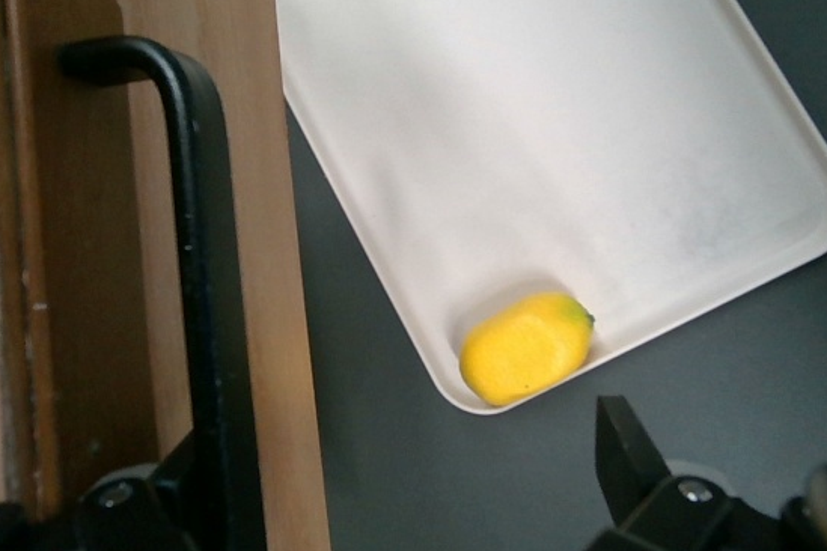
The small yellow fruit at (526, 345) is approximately 5cm in width.
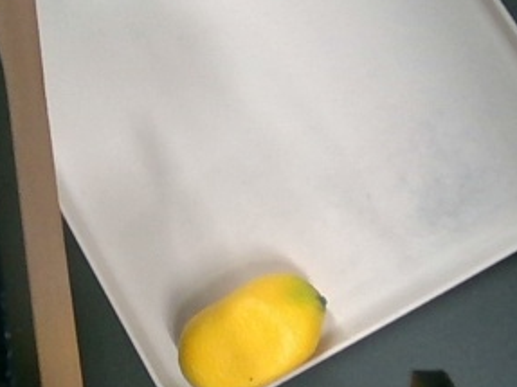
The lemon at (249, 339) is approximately 5cm in width.
